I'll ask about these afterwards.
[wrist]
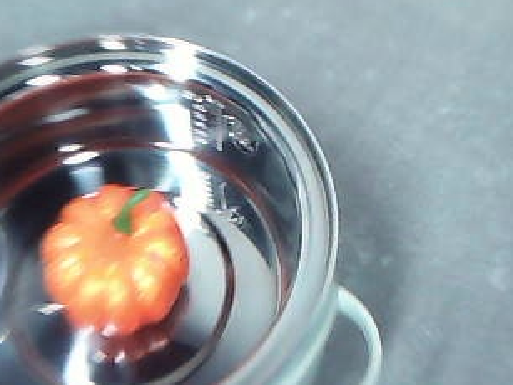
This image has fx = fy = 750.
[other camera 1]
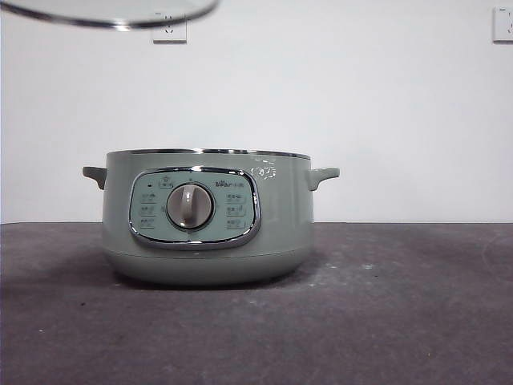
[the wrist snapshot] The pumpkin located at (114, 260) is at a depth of 399 millimeters.
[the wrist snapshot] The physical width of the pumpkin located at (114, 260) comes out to 77 millimeters.
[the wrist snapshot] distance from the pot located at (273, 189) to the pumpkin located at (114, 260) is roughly 98 millimeters
